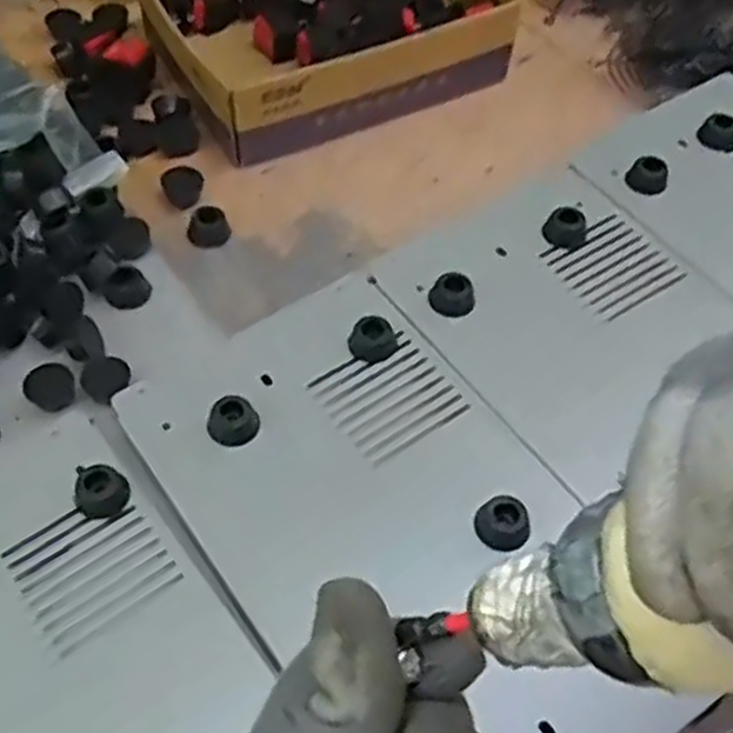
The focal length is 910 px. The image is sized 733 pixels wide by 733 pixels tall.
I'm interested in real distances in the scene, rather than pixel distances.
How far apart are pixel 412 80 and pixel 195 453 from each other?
0.282 meters

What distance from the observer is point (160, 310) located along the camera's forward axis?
0.489 m

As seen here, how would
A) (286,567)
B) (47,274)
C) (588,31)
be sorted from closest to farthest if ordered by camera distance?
(286,567) < (47,274) < (588,31)

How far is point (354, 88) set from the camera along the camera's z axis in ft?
1.808

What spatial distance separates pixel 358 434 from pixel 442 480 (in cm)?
4.8

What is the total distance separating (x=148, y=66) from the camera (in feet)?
1.900

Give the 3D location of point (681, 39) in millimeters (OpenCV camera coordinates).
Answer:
(221, -229, 648)

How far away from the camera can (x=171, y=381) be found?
1.484 ft

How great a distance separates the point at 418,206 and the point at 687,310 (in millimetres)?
161

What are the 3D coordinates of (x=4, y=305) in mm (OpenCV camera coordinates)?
(-191, -32, 475)

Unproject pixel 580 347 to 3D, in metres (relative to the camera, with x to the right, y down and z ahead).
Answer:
(0.110, -0.010, 0.470)

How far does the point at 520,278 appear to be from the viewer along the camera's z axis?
49.9 cm

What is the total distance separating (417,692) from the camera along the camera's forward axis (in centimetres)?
24.5

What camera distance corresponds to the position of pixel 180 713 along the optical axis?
36.4cm

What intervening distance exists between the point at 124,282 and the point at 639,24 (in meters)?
0.426

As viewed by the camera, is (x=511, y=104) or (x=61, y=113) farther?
(x=511, y=104)

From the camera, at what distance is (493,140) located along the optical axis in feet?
1.896

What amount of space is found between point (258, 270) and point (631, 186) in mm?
225

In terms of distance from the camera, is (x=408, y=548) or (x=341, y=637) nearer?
(x=341, y=637)

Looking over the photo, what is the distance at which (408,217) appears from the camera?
52.9cm

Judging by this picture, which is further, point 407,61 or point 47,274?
point 407,61

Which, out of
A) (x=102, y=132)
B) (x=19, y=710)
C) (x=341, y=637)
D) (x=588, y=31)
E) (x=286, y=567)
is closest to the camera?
(x=341, y=637)

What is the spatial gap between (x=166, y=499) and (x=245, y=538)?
0.041 meters
